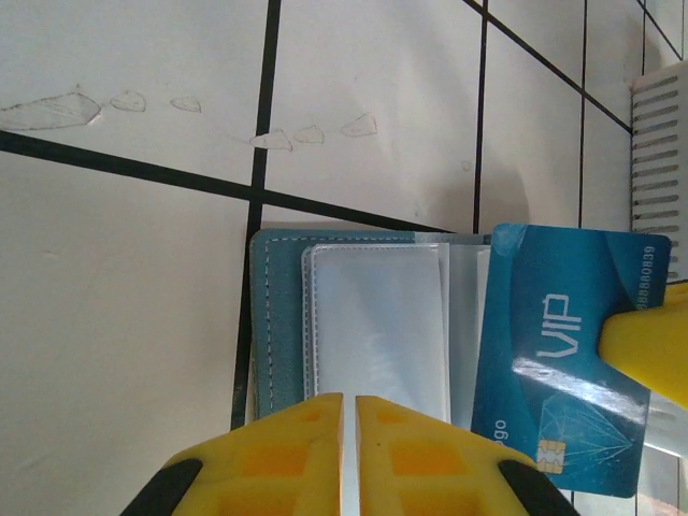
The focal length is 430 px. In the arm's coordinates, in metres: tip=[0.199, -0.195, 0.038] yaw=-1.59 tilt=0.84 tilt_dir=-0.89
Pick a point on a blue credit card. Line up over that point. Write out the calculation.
Blue credit card: pixel (550, 400)
Where the gripper would land: (284, 390)
Offset right in the picture ≈ 0.077 m
Offset up in the picture ≈ -0.010 m
Picture right, in the arm's axes = (cos(yaw), sin(yaw)) = (cos(-1.59), sin(-1.59)) = (-0.019, -1.000)
Picture up, in the arm's axes = (-sin(yaw), cos(yaw)) = (1.000, -0.019)
Move = offset right × picture right + offset up × picture up = 0.077 × (-0.019, -1.000) + (-0.010) × (1.000, -0.019) = (-0.011, -0.077) m
New position = tip + move = (0.199, -0.195) + (-0.011, -0.077) = (0.188, -0.272) m
Length of the move = √((-0.011)² + (-0.077)²) = 0.078 m
Lined up already (within 0.02 m)? 0.078 ≥ 0.02, so no
